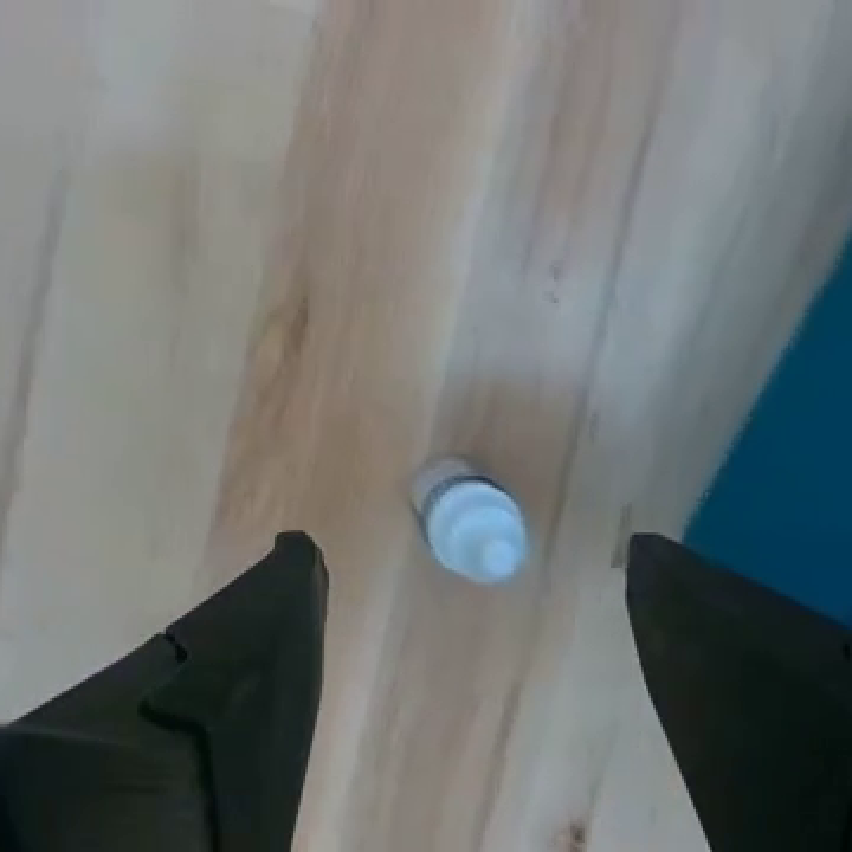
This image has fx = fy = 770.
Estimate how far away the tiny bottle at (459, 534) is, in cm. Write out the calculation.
Real span ≈ 1.8 cm
Edge pixels: (438, 564), (496, 483)
Span in the image = √((496 − 438)² + (564 − 483)²) = 100 px
Depth = focal length × real span / span in the image = 770 × 1.8 / 100 = 13.9 cm
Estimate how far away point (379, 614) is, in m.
0.18
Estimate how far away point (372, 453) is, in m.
0.17
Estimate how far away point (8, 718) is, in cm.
17.7
